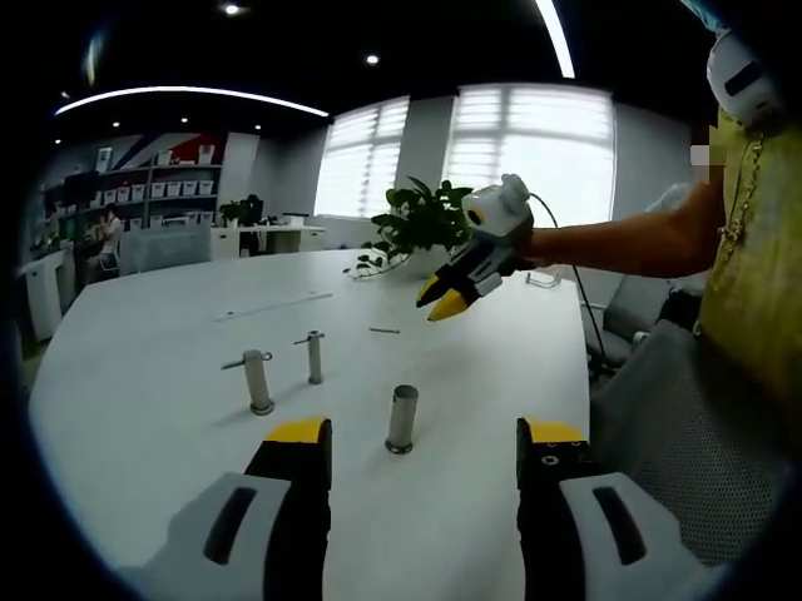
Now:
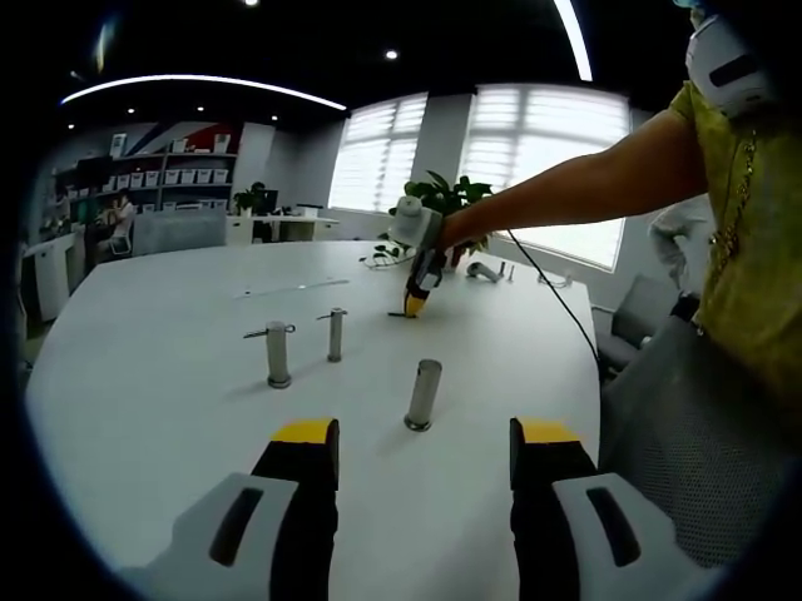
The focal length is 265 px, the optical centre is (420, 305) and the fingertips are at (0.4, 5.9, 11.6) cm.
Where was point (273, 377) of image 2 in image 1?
[255, 404]
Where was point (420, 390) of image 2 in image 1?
[398, 416]
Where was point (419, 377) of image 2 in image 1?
[395, 404]
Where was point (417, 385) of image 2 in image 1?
[394, 411]
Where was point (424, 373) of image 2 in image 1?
[400, 400]
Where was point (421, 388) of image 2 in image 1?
[399, 414]
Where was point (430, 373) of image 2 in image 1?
[406, 400]
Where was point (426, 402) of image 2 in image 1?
[405, 427]
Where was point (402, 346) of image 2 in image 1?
[384, 363]
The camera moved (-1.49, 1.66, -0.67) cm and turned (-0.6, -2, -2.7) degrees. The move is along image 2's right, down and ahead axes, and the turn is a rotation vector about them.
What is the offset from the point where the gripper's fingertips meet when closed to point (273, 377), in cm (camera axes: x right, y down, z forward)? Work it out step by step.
Match in image 1: (255, 404)
Lens distortion: too large to triangulate
Estimated depth ≈ 22.4 cm
Right of the camera ≈ -14.4 cm
Down from the camera ≈ 7.1 cm
From the fingertips = (right, down, depth) − fingertips = (-14.4, 7.1, 22.4) − (0.4, 5.9, 11.6) = (-14.8, 1.2, 10.8) cm
Between the fingers? no
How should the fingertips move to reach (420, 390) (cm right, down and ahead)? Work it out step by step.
Match in image 1: (398, 416)
Lens distortion: too large to triangulate
Estimated depth ≈ 20.6 cm
Right of the camera ≈ 0.0 cm
Down from the camera ≈ 6.9 cm
From the fingertips = (right, down, depth) − fingertips = (0.0, 6.9, 20.6) − (0.4, 5.9, 11.6) = (-0.4, 1.0, 9.0) cm
Between the fingers? no
